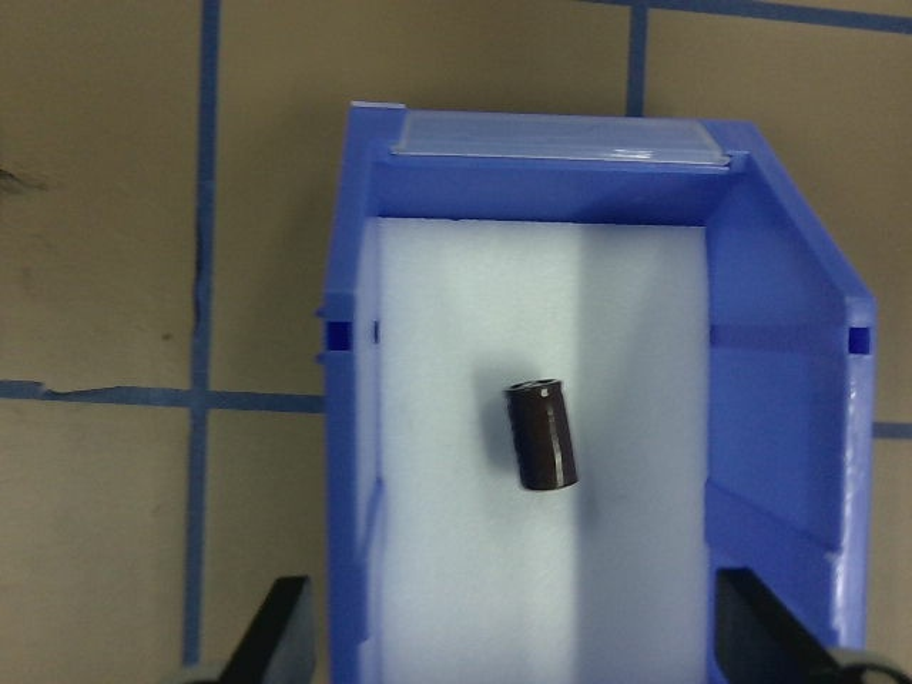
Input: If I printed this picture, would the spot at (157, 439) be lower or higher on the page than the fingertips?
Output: higher
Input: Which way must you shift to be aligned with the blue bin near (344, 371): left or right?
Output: left
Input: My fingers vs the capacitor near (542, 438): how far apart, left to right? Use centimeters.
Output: right: 2.9 centimeters
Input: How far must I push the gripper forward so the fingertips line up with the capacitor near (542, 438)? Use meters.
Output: 0.174 meters
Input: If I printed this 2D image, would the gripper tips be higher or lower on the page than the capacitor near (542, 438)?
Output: lower
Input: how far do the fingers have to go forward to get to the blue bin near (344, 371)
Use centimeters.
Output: 9.0 centimeters
